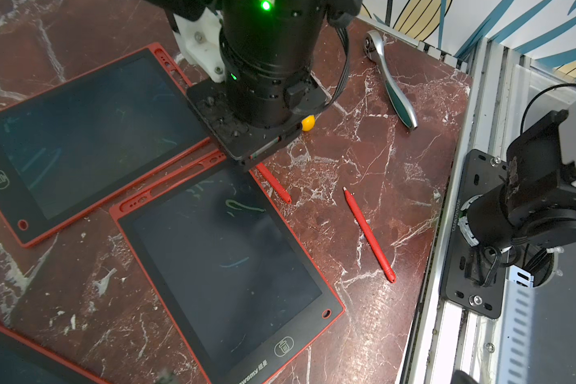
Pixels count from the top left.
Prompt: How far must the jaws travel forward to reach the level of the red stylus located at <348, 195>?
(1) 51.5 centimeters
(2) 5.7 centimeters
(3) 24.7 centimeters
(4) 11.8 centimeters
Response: 3

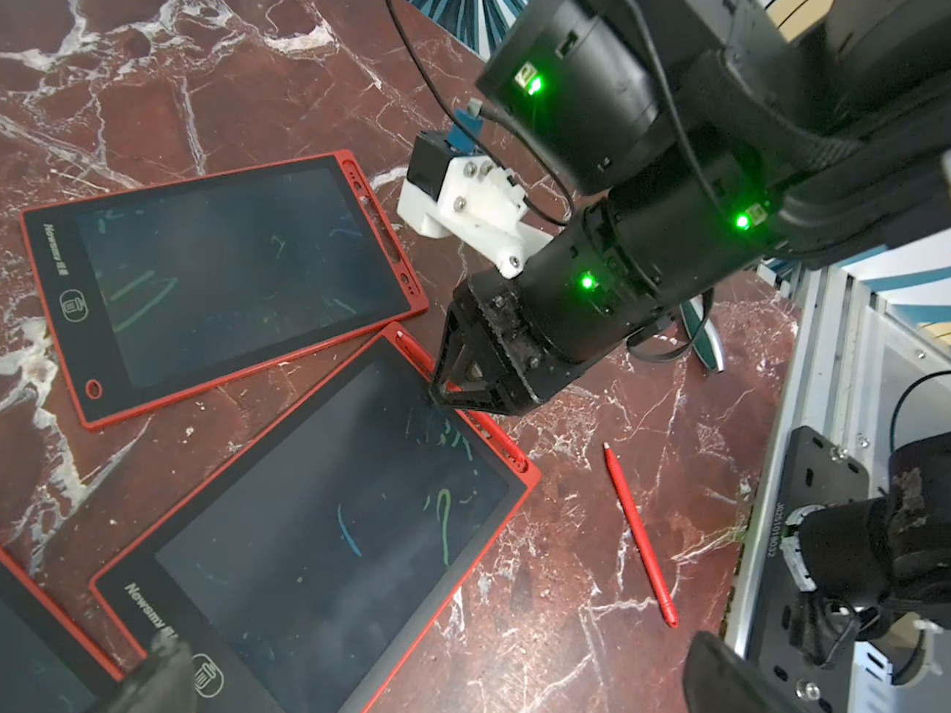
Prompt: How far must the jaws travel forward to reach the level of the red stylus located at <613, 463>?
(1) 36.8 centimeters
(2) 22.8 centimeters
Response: 2

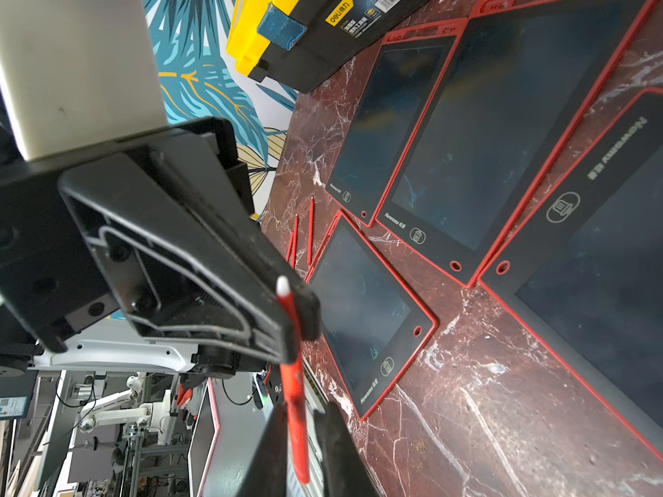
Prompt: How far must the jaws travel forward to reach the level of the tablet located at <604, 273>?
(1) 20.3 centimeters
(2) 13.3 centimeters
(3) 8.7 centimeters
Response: 3

